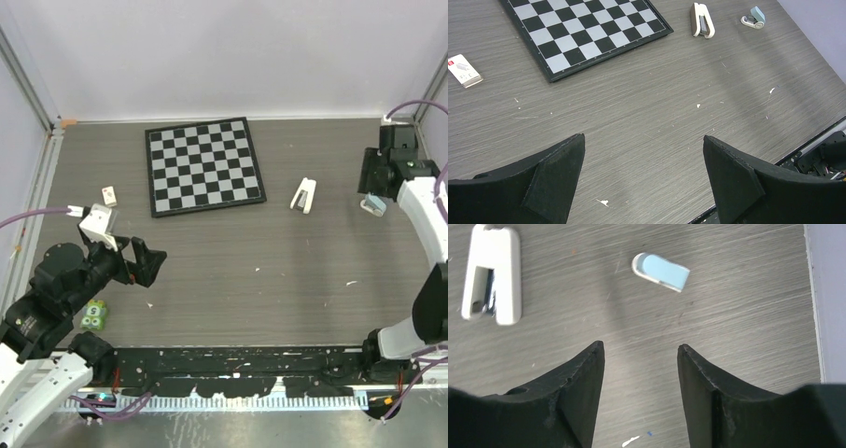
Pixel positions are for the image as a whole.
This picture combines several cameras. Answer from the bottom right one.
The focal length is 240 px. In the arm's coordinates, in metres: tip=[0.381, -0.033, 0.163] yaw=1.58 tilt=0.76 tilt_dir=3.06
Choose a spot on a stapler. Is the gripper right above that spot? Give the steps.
Stapler: at (491, 272)
Where the gripper would land: (632, 320)
Gap right in the picture ~ -0.151 m
Gap up in the picture ~ 0.056 m
Picture right, in the arm's axes = (cos(yaw), sin(yaw)) = (cos(1.58), sin(1.58)) = (-0.009, 1.000)
Picture up, in the arm's axes = (-sin(yaw), cos(yaw)) = (-1.000, -0.009)
Move = gap right * picture right + gap up * picture up = -0.151 * (-0.009, 1.000) + 0.056 * (-1.000, -0.009) = (-0.055, -0.152) m
Goal = tip + move = (0.381, -0.033) + (-0.055, -0.152) = (0.326, -0.185) m
Distance to move = sqrt((-0.055)**2 + (-0.152)**2) = 0.162 m
Lined up (within 0.02 m)? 0.162 >= 0.02, so no
